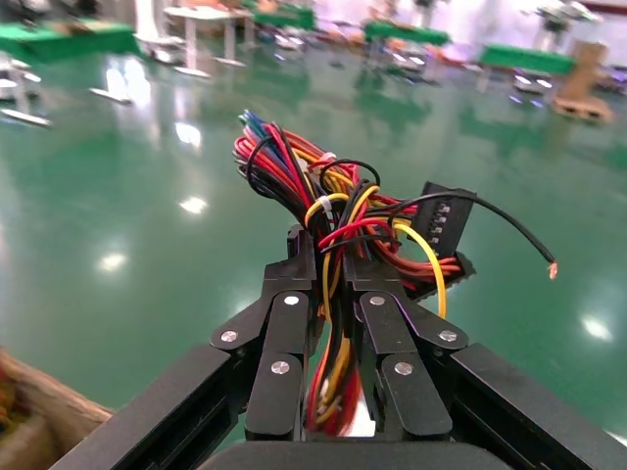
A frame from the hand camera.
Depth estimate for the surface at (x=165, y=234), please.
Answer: 2.147 meters.
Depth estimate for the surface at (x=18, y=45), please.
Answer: 2.830 meters.
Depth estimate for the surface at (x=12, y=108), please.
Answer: 3.432 meters.
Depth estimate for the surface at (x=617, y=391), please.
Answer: 1.600 meters.
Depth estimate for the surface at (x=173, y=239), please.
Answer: 2.122 meters.
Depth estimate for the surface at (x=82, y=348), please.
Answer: 1.532 meters.
